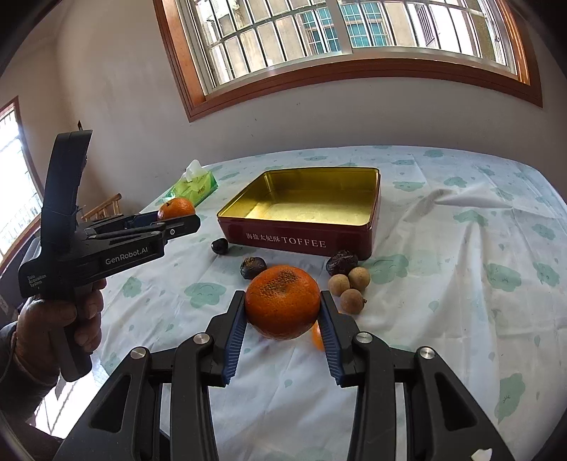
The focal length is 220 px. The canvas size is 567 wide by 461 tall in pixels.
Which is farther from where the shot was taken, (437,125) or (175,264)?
(437,125)

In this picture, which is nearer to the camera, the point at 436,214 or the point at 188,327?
the point at 188,327

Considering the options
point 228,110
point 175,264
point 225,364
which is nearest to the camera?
point 225,364

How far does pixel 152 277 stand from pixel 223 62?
1.11 metres

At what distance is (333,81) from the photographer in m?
0.57

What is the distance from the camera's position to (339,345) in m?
0.07

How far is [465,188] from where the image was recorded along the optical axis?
1.015 feet

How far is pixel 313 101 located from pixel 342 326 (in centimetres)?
77.5

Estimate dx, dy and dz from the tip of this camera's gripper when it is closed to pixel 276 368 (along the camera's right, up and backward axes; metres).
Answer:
(-0.006, -0.081, -0.048)

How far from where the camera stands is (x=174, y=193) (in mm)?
497

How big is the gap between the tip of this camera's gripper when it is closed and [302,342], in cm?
9.0

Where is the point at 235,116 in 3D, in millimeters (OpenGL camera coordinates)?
(-197, 527, -803)

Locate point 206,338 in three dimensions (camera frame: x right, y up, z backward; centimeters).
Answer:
(-3.0, -3.8, -7.6)

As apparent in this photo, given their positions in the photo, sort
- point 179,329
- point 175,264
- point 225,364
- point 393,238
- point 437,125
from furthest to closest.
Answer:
1. point 437,125
2. point 175,264
3. point 393,238
4. point 179,329
5. point 225,364

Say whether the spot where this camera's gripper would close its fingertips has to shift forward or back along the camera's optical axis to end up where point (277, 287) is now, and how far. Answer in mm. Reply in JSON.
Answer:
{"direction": "back", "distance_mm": 23}

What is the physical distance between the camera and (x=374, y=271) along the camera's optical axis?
0.24m

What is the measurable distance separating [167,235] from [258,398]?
16.4 cm

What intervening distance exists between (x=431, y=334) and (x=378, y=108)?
69.1cm

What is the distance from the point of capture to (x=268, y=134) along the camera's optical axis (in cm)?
80.7

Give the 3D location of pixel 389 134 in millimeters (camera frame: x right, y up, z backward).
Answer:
(363, 360, -609)

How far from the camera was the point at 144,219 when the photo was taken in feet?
0.64

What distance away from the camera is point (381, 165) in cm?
46.1

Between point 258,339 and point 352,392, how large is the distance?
0.353ft

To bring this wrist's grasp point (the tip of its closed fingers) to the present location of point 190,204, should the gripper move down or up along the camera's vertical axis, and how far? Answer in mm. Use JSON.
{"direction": "up", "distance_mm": 75}

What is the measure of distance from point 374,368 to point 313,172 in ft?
1.27

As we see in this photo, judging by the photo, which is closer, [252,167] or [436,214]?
[436,214]

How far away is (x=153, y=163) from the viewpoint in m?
1.22
